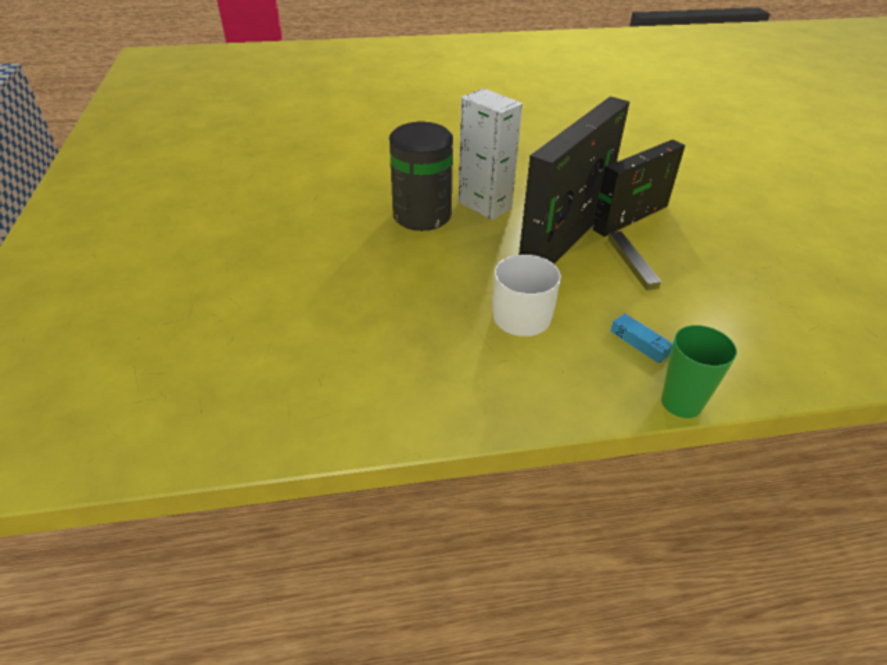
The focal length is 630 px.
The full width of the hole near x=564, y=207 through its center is 3.7 centimetres.
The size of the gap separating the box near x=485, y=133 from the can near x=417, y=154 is 2.0 centimetres.
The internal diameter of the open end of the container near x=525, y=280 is 6.2 centimetres.
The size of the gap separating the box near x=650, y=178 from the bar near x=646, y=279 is 0.5 centimetres.
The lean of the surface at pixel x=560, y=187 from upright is 4 deg.
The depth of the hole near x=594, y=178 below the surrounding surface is 0.6 centimetres.
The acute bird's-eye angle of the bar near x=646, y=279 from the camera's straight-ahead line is 14 deg.
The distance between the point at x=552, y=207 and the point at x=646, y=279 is 13.8 centimetres.
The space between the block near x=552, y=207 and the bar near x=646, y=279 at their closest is 2.8 centimetres.
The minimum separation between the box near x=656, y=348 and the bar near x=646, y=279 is 6.7 centimetres.
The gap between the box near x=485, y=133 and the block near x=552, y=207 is 7.6 centimetres.
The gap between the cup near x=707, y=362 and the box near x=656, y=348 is 2.9 centimetres.
